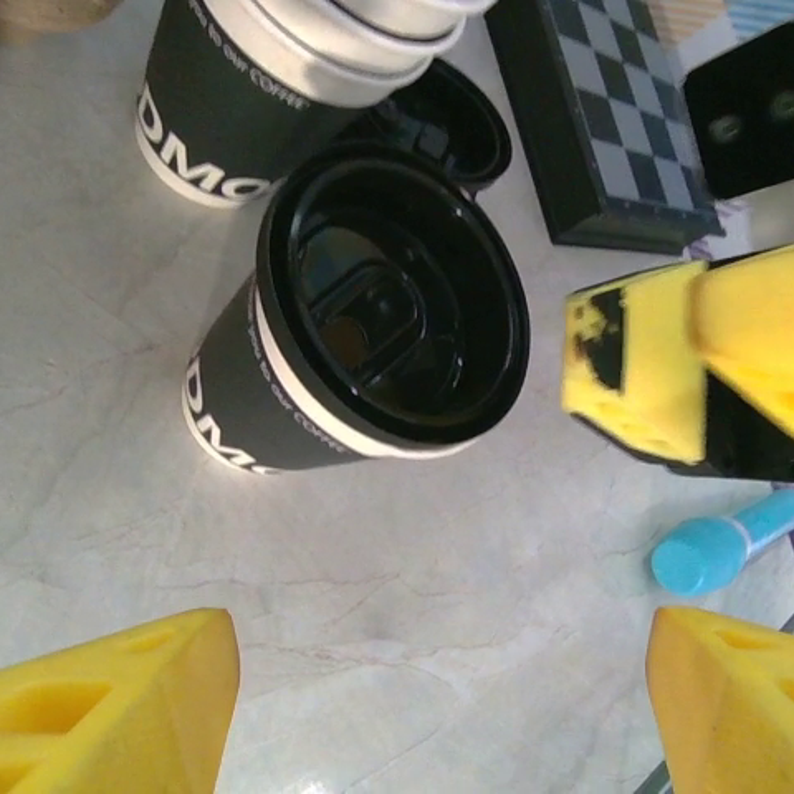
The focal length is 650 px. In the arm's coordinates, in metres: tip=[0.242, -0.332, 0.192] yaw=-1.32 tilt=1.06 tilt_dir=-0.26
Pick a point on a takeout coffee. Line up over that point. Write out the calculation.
Takeout coffee: at (366, 331)
Where the gripper would land: (102, 665)
Offset right in the picture ≈ 0.025 m
Offset up in the picture ≈ 0.087 m
Picture right, in the arm's axes = (cos(yaw), sin(yaw)) = (cos(-1.32), sin(-1.32)) = (0.248, -0.969)
Picture up, in the arm's axes = (-sin(yaw), cos(yaw)) = (0.969, 0.248)
Move = offset right · picture right + offset up · picture up = 0.025 · (0.248, -0.969) + 0.087 · (0.969, 0.248) = (0.091, -0.003) m
Target = tip + move = (0.242, -0.332) + (0.091, -0.003) = (0.333, -0.335) m
Distance to move = √(0.091² + (-0.003)²) = 0.091 m
Lined up before the move (within 0.02 m)? 0.091 ≥ 0.02, so no
